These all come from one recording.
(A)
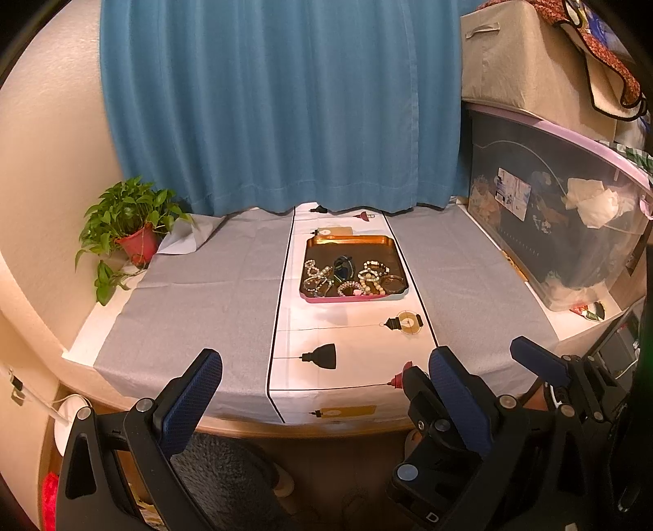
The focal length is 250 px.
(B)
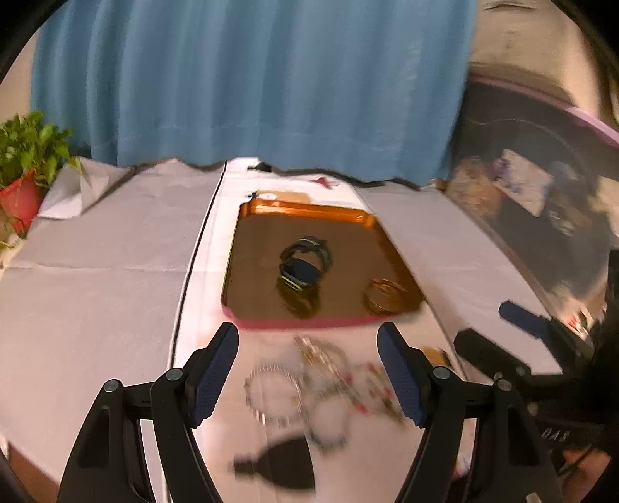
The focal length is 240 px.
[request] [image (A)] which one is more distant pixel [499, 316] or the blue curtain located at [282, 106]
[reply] the blue curtain located at [282, 106]
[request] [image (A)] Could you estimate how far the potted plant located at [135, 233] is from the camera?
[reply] around 24.5 in
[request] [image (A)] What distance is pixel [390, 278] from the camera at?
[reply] around 23.5 in
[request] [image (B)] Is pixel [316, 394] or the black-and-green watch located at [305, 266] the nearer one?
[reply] pixel [316, 394]
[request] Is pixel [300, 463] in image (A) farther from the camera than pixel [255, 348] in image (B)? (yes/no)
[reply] yes
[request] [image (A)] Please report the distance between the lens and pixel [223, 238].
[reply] around 32.2 in
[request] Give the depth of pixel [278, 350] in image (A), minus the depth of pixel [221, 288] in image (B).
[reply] 7.6 in
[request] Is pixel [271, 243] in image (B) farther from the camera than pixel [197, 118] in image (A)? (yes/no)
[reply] no
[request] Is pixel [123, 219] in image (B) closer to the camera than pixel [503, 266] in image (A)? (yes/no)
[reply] yes
